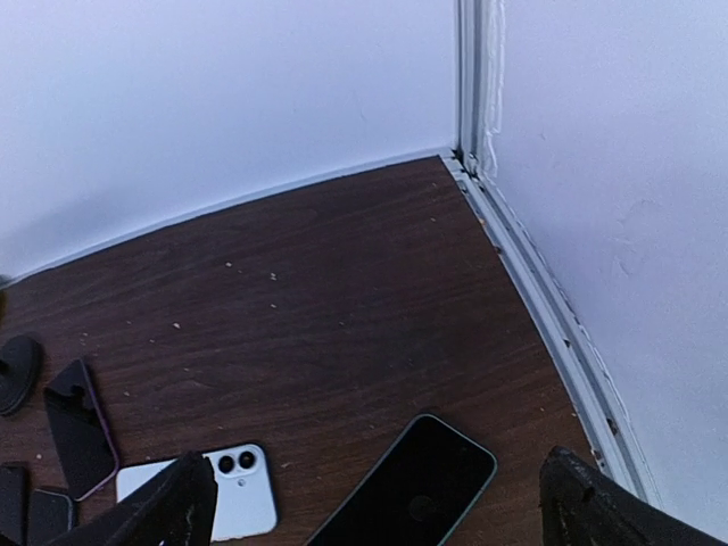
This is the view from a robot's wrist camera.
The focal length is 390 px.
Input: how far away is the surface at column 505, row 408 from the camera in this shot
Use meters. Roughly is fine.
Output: 0.27 m or so.
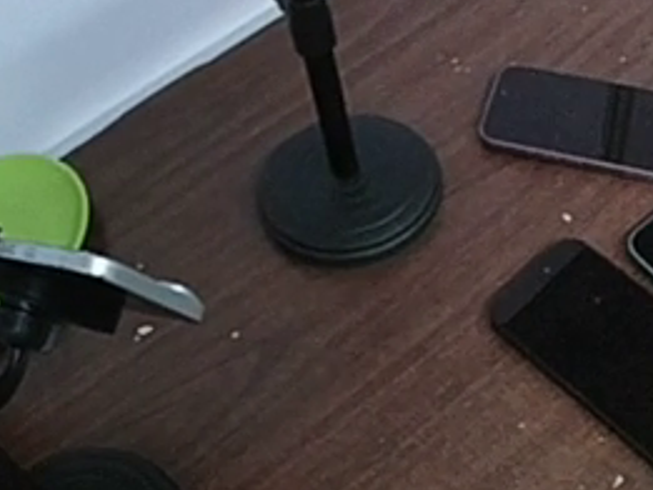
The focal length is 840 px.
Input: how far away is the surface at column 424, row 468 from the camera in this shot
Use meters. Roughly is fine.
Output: 0.40 m or so.
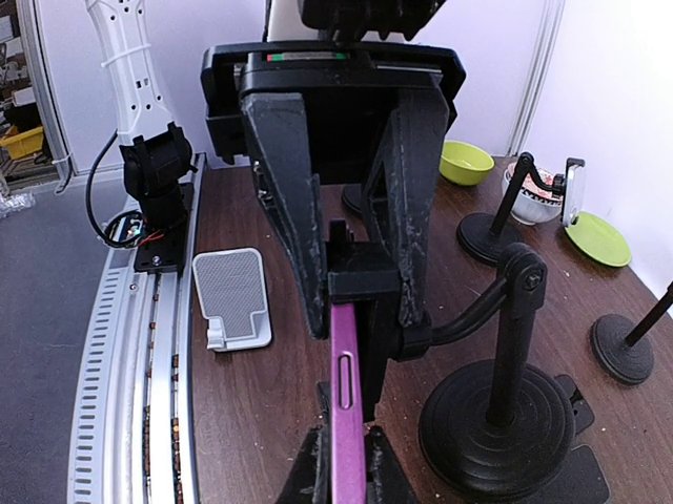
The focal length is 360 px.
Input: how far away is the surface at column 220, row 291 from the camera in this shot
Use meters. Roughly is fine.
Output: 0.32 m or so.
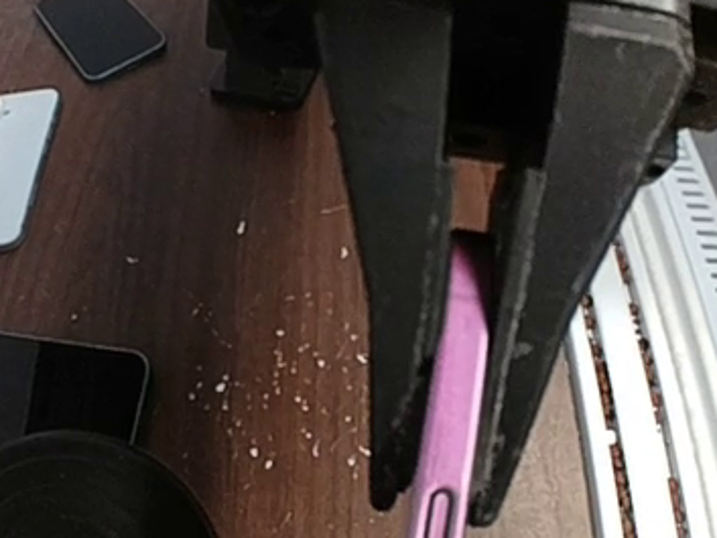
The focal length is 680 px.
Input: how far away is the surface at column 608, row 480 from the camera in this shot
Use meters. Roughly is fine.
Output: 0.32 m or so.
